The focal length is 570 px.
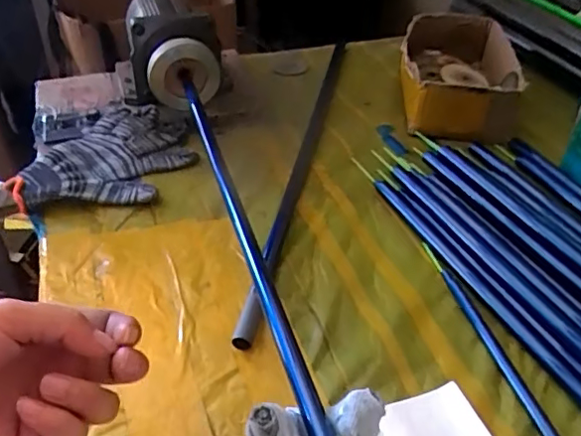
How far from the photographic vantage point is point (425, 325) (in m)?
0.438

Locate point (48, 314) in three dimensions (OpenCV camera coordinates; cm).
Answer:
(-12.0, 4.8, 28.1)

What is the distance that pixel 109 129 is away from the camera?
60.6 cm

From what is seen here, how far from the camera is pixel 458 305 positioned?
464 mm

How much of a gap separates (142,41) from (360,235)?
1.018 feet

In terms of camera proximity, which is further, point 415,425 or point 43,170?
point 43,170

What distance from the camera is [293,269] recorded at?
1.554ft

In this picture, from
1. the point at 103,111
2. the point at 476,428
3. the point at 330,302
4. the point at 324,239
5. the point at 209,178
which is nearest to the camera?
the point at 476,428

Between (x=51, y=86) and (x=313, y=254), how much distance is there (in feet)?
1.396

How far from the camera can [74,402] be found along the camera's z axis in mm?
284

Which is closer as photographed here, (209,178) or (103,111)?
(209,178)

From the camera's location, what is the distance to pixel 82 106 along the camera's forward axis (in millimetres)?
680

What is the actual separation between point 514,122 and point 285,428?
0.475m

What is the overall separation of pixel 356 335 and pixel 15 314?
0.239 m

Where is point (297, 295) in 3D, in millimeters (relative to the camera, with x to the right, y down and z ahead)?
(5, 61, 451)

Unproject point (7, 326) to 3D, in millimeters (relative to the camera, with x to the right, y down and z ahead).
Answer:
(-136, 52, 271)

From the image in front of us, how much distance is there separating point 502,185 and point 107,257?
36.7cm

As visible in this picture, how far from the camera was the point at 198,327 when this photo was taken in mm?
435

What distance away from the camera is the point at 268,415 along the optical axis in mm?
273

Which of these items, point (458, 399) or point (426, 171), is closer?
point (458, 399)

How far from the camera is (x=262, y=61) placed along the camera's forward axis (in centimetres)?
76.5

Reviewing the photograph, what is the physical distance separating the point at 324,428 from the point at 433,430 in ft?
0.403

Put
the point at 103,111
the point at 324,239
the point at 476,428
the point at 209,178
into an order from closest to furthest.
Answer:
the point at 476,428, the point at 324,239, the point at 209,178, the point at 103,111
